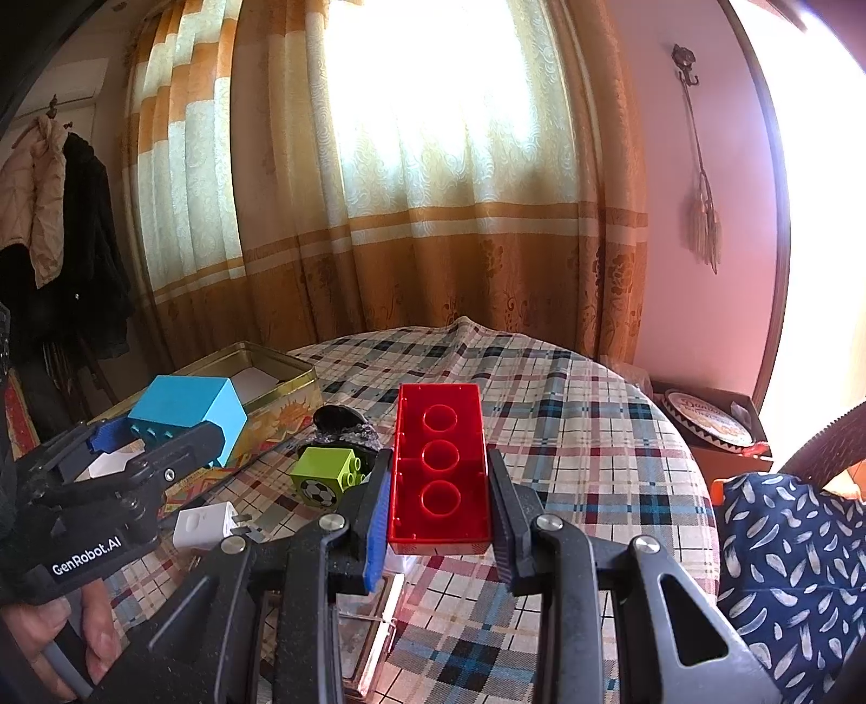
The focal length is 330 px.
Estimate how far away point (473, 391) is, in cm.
12.8
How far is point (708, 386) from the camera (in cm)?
67.7
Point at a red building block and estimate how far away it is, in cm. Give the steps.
Pixel: (440, 492)
Edge pixels: (392, 468), (486, 468)
Size in pixels = 486 - 392 = 94 px
True size ≈ 3.1 cm
Distance = focal length * true size / size in pixels = 330 * 3.1 / 94 = 10.9 cm
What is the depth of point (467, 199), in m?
0.627
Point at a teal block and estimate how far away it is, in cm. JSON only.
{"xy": [172, 404], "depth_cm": 13.4}
